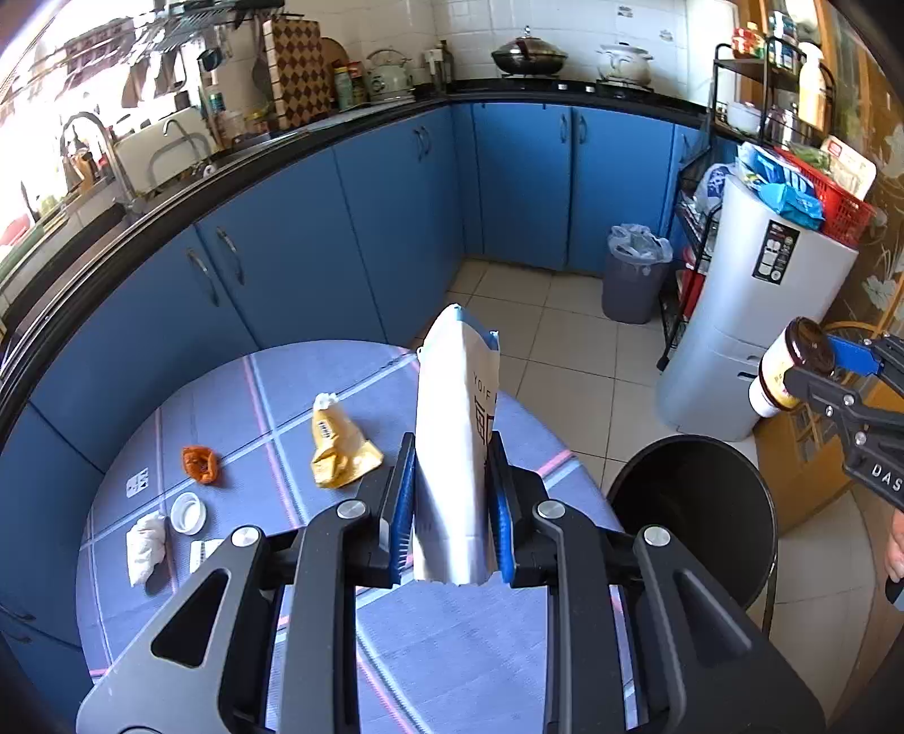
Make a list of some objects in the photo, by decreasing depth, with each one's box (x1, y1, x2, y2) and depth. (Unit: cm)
- gray trash can: [602, 225, 672, 324], 99.5 cm
- yellow crumpled wrapper: [311, 393, 383, 488], 26.1 cm
- orange crumpled peel: [182, 446, 219, 484], 26.1 cm
- white plastic lid: [169, 492, 206, 535], 23.1 cm

